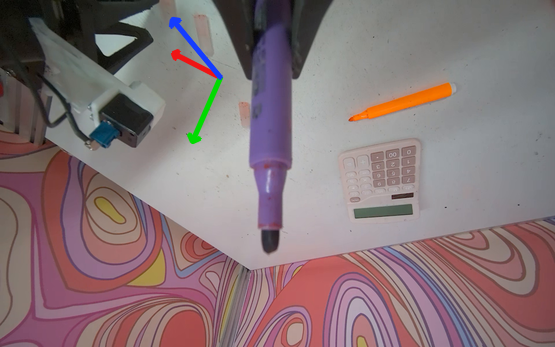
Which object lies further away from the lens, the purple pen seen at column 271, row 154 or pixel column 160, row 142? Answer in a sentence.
The more distant is pixel column 160, row 142.
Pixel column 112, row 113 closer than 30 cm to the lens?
Yes
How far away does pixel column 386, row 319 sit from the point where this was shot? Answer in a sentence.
Pixel column 386, row 319 sits about 44.5 cm away.
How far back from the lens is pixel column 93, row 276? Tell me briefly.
Approximately 48.5 cm.
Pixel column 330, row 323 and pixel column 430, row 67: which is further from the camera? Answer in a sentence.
Pixel column 330, row 323 is more distant.
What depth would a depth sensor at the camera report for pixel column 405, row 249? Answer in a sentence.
It's 49.7 cm away.
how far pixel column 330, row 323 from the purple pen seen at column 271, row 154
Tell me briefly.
About 60.6 cm, straight-line.
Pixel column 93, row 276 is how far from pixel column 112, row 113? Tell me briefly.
~53.9 cm
